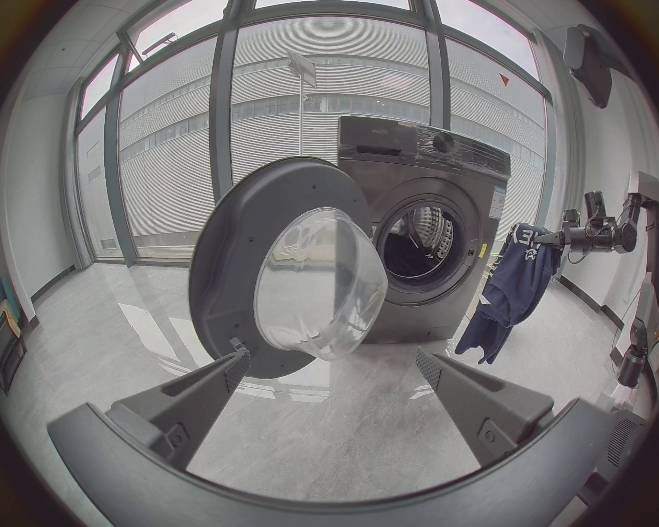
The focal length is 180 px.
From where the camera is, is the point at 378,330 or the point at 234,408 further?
the point at 378,330

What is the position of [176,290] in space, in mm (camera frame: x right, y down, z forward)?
(-1082, 190, 1010)

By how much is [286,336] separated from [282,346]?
0.043 metres

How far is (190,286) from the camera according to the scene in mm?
178

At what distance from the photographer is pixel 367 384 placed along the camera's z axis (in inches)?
22.86

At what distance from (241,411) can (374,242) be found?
0.717 m

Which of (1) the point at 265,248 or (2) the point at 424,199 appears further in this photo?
(2) the point at 424,199

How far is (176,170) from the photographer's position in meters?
1.016

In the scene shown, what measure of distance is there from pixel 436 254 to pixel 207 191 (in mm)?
1479

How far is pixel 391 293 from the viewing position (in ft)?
2.029

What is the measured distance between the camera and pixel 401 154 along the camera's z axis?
16.37 inches

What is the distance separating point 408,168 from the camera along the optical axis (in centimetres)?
43.4

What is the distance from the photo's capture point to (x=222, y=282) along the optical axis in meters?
0.195

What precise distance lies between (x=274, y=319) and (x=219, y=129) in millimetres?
1308

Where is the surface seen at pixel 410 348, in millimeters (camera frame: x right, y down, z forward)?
(360, 384, 722)

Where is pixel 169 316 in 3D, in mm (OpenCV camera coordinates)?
(-922, 306, 789)

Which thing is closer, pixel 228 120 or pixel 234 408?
pixel 234 408

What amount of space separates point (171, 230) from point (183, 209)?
0.269 metres

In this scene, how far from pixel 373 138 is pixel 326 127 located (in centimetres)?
83.0

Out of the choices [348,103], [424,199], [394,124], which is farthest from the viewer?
[348,103]

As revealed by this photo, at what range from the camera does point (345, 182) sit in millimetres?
323

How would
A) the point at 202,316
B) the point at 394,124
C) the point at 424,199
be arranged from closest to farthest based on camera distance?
the point at 202,316 < the point at 394,124 < the point at 424,199

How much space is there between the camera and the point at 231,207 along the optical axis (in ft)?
0.616
